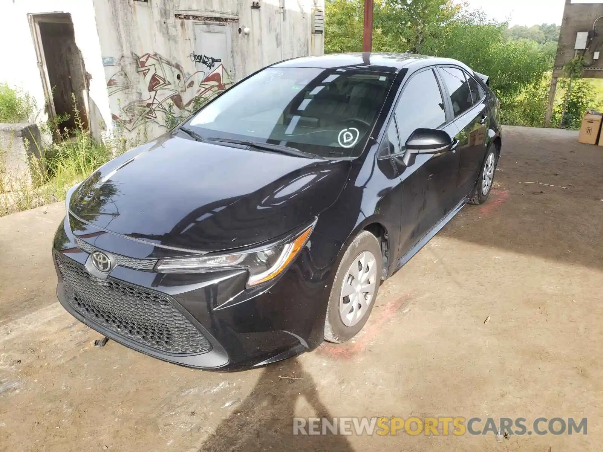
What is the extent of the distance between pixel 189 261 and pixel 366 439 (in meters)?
1.22

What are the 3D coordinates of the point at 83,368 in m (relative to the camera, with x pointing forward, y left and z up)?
(2.72, 1.28, -0.84)

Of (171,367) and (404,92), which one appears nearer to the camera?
(171,367)

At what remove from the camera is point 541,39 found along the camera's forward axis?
25359 millimetres

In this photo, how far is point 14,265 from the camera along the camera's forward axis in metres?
3.93

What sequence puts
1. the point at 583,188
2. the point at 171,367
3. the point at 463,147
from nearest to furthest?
the point at 171,367 < the point at 463,147 < the point at 583,188

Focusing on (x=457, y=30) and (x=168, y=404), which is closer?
(x=168, y=404)

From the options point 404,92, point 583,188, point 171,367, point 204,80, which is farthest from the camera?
point 204,80

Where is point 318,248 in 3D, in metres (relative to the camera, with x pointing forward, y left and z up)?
(2.36, -0.09, -0.11)

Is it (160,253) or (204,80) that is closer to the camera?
(160,253)

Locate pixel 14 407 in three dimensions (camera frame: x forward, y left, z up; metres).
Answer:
(2.45, 1.51, -0.96)

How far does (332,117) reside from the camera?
316 cm

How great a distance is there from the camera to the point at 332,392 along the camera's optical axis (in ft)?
8.32

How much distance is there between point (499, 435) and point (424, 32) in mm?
19451

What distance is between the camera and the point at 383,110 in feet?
10.1

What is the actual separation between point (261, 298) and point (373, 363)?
0.97m

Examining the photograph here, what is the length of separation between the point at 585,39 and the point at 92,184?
11.1 meters

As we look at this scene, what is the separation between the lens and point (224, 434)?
7.45ft

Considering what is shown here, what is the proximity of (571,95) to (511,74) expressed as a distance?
3.29m

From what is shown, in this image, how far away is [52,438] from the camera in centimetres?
226

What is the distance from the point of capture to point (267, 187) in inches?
100.0

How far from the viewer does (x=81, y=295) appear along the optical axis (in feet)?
8.46

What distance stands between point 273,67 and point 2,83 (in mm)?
7125
